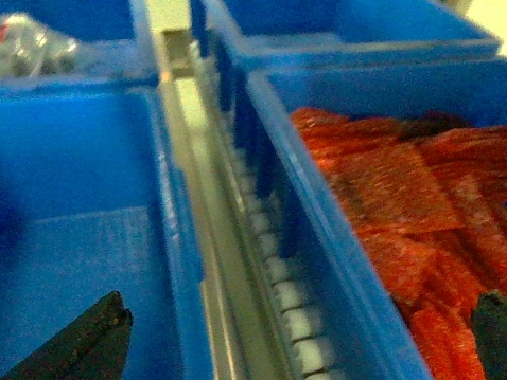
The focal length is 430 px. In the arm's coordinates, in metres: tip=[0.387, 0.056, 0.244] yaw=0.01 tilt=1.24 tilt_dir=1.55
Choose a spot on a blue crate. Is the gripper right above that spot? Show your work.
Blue crate: pixel (21, 279)
Spot straight below the gripper: below the image
Error right in the image ≈ -0.238 m
Error up in the image ≈ 0.174 m
Image right, in the arm's axes = (cos(yaw), sin(yaw)) = (cos(0.01), sin(0.01)) = (1.000, 0.010)
Image up, in the arm's axes = (-sin(yaw), cos(yaw)) = (-0.010, 1.000)
Move = error right · image right + error up · image up = -0.238 · (1.000, 0.010) + 0.174 · (-0.010, 1.000) = (-0.240, 0.172) m
Goal = tip + move = (0.387, 0.056) + (-0.240, 0.172) = (0.147, 0.228) m
Distance to move = √((-0.240)² + 0.172²) = 0.295 m
Lined up (within 0.02 m)? 0.295 ≥ 0.02, so no
